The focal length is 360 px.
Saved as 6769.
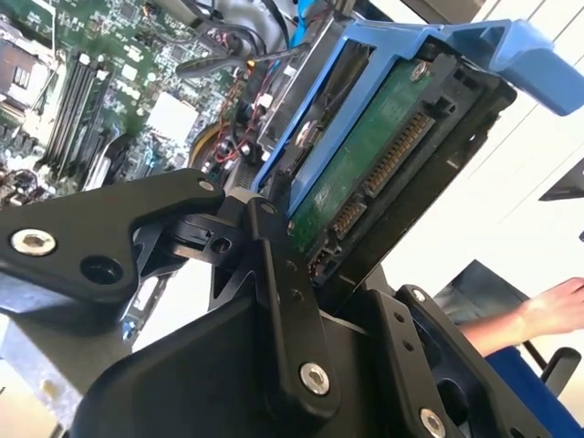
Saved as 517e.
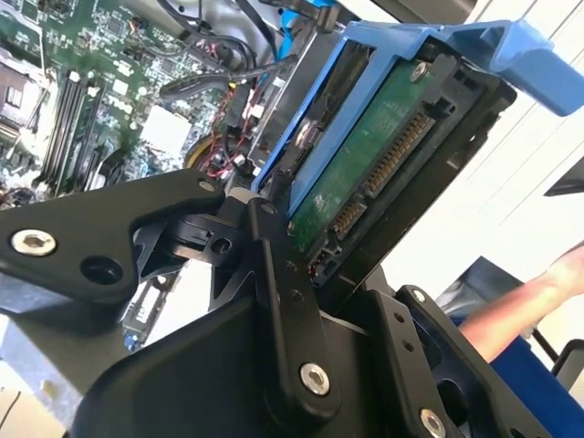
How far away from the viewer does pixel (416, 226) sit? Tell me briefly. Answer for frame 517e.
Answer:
About 51.4 centimeters.
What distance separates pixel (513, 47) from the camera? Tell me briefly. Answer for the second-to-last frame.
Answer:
Estimated at 7.4 centimeters.
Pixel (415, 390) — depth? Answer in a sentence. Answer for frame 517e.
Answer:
It's 7.7 centimeters away.
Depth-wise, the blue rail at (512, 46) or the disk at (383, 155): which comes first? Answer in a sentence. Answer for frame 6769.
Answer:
That's the blue rail.
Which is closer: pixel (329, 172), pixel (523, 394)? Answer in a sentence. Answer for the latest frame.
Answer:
I'd say pixel (329, 172).
